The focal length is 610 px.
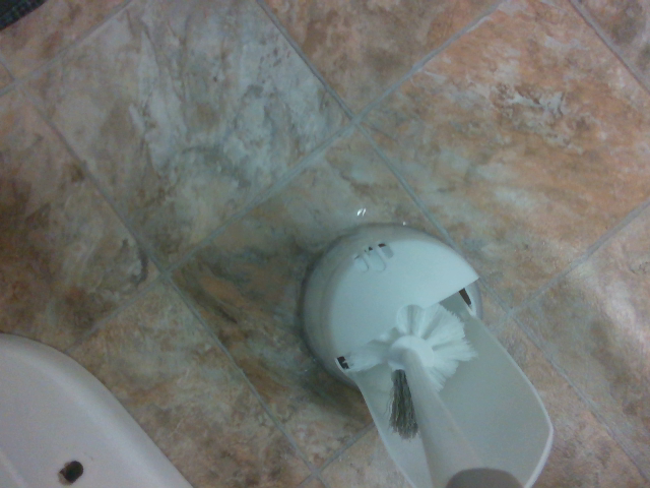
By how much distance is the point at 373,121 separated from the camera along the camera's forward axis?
1.317 ft

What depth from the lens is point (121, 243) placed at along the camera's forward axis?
0.397m

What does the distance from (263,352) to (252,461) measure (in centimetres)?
6.8

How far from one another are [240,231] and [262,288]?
0.040 metres

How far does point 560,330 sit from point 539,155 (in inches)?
4.48

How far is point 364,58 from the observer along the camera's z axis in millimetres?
405

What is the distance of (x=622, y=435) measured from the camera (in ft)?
1.296

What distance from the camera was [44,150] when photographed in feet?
1.314

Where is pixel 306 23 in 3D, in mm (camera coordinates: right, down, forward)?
(-13, -140, 409)

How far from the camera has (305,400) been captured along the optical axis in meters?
0.394

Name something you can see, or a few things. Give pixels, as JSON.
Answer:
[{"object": "toilet", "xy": [61, 417]}, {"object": "holder", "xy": [381, 286]}]

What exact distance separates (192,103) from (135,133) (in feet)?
0.137

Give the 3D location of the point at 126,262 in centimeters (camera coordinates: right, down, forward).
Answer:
(-12.8, 1.7, 39.6)

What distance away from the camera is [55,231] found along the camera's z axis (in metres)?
0.399

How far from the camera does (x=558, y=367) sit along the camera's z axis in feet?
1.302
